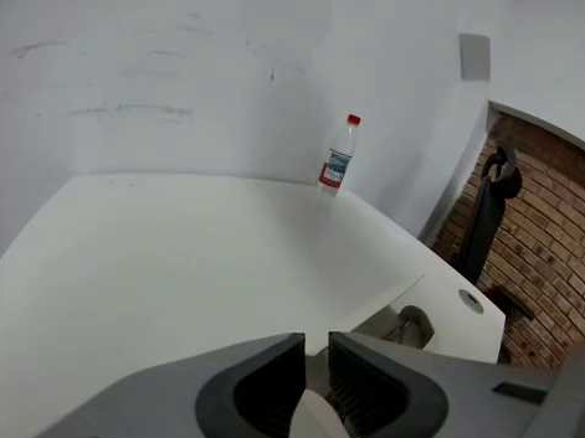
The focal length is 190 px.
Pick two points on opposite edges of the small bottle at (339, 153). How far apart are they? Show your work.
Actual size ~ 21.1 cm
Endpoints: (325, 191), (354, 115)
Size in the image = sqrt((354 - 325)**2 + (191 - 115)**2) = 81 px
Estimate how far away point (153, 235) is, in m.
0.199
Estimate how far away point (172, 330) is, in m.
0.124
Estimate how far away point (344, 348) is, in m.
0.086
